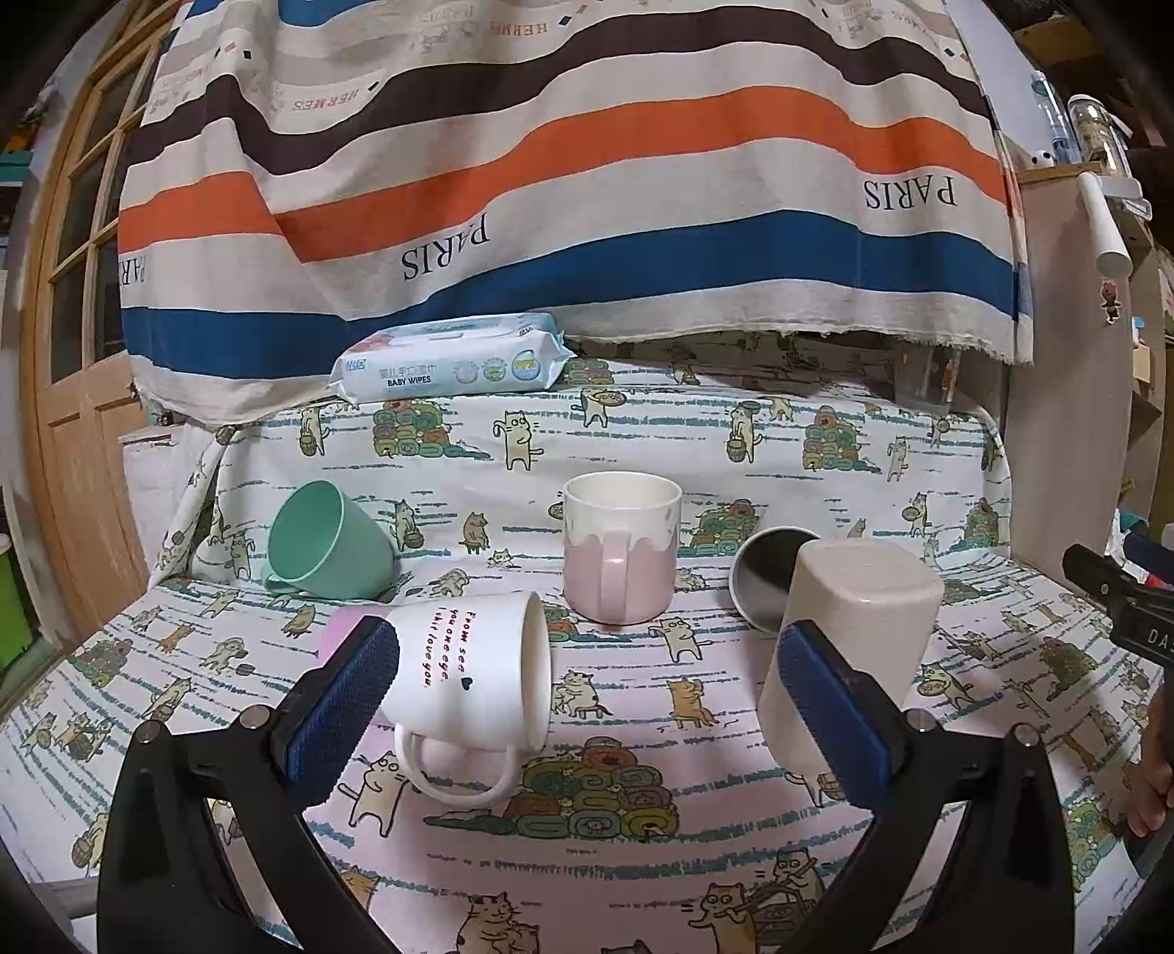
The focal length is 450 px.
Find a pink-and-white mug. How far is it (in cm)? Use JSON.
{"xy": [621, 518], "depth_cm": 28.1}
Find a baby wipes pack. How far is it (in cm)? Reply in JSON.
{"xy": [486, 352], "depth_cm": 35.6}
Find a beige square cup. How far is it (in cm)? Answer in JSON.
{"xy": [870, 594], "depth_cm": 14.8}
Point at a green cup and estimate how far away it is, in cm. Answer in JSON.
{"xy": [352, 561], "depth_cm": 32.0}
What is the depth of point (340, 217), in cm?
34.0
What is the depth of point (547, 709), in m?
0.23
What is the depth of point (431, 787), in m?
0.16
